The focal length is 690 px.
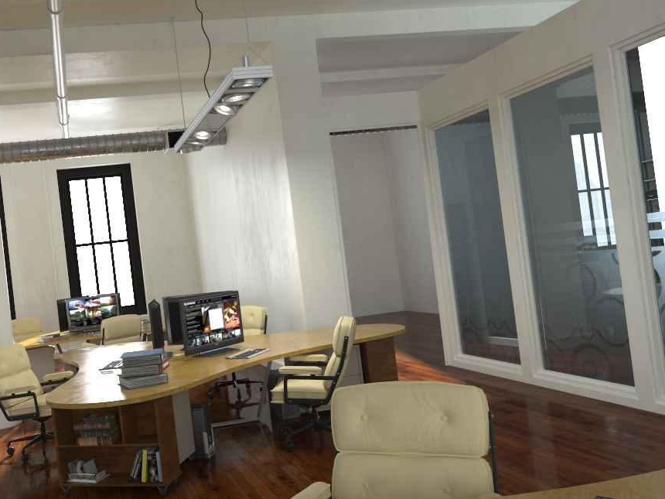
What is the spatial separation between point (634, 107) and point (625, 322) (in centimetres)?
177

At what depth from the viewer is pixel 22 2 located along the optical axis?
6.48 meters

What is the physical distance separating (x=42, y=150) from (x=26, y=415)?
526cm

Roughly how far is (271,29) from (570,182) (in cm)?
377

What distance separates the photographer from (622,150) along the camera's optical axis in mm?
6068

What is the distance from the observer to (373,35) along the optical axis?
8.73m

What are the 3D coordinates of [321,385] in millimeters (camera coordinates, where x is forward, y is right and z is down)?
(5662, -99, 1105)

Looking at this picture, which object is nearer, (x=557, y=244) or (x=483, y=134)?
(x=557, y=244)

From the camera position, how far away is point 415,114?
8853mm

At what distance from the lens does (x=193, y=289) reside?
14.6m

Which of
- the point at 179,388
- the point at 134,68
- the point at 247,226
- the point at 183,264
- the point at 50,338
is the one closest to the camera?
the point at 179,388

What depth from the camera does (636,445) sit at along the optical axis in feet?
17.2

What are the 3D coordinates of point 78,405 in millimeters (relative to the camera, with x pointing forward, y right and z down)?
(4428, -1707, 1061)

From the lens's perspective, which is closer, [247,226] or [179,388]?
[179,388]

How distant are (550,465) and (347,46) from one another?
22.3ft

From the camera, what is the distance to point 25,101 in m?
9.59

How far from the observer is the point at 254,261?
33.2 feet

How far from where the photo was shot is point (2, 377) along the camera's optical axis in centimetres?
595

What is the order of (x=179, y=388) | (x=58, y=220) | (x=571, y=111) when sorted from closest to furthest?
(x=179, y=388), (x=571, y=111), (x=58, y=220)

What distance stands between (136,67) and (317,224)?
2997 mm

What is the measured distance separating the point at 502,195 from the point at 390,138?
28.5ft

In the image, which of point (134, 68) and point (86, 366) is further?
point (134, 68)

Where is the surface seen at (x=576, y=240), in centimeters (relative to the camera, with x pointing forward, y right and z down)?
(676, 215, -8)
